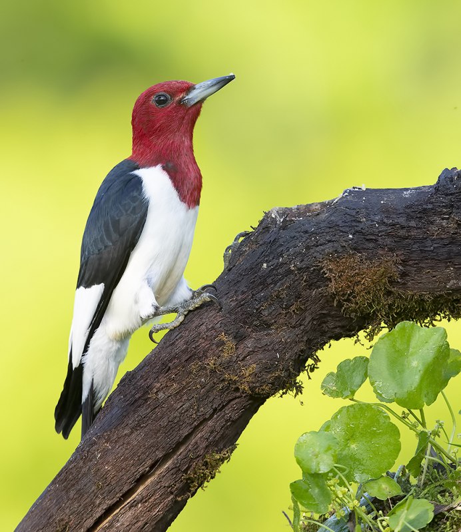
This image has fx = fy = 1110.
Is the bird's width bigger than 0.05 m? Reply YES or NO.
YES
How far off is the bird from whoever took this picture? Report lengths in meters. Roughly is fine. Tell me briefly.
Around 0.57 m.
